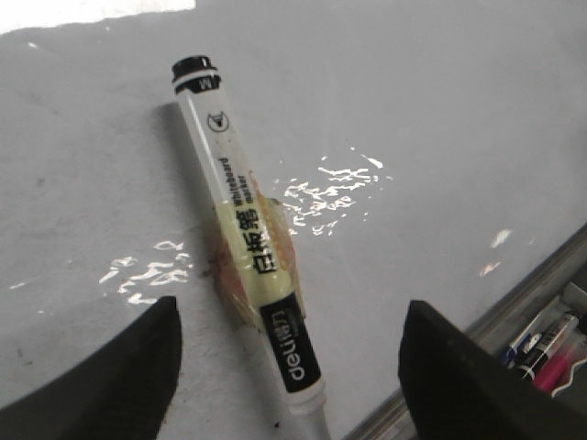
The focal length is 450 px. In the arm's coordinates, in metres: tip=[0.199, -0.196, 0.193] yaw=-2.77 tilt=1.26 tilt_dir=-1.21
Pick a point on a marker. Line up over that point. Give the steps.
Marker: pixel (271, 309)
Going straight down, the gripper lands at: (280, 407)
Gap right in the picture ≈ -0.006 m
Gap up in the picture ≈ 0.016 m
Picture right, in the arm's axes = (cos(yaw), sin(yaw)) = (cos(-2.77), sin(-2.77)) = (-0.932, -0.363)
Picture up, in the arm's axes = (-sin(yaw), cos(yaw)) = (0.363, -0.932)
Move = gap right × picture right + gap up × picture up = -0.006 × (-0.932, -0.363) + 0.016 × (0.363, -0.932) = (0.011, -0.013) m
Goal = tip + move = (0.199, -0.196) + (0.011, -0.013) = (0.210, -0.209) m
Length of the move = √(0.011² + (-0.013)²) = 0.017 m
Lined up already (within 0.02 m)? 0.017 < 0.02, so yes
